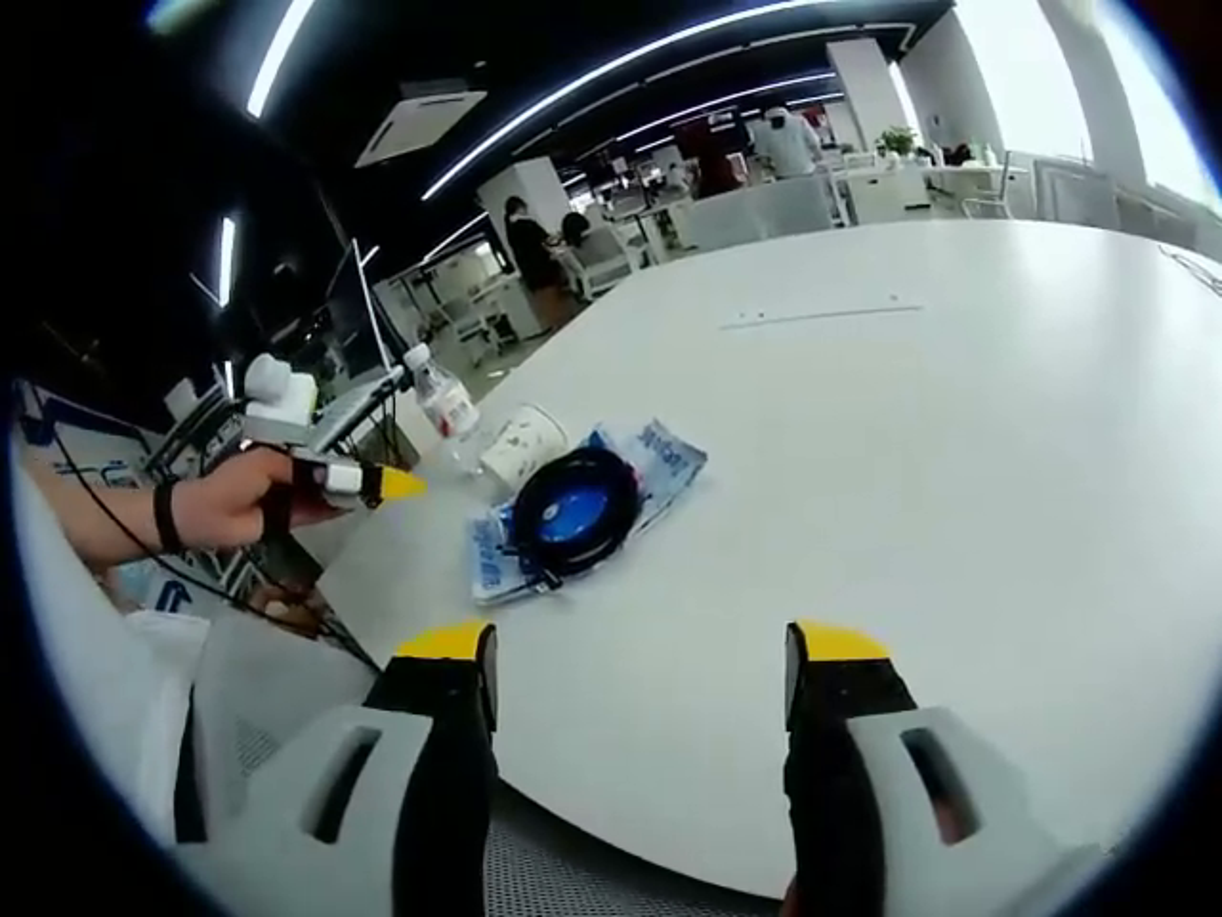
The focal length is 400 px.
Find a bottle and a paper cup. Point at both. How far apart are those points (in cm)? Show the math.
Bottle: pixel (443, 396), depth: about 43.3 cm
Paper cup: pixel (531, 438), depth: about 40.3 cm
Gap across the image: about 12.7 cm
Depth gap = 43.3 - 40.3 = 3.0 cm
Straight-line distance = sqrt(gap across the image^2 + depth gap^2) = sqrt(12.7^2 + 3.0^2) = 13.0 cm
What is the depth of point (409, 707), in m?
0.060
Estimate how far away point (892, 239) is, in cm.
64.9
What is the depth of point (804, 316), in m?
0.492
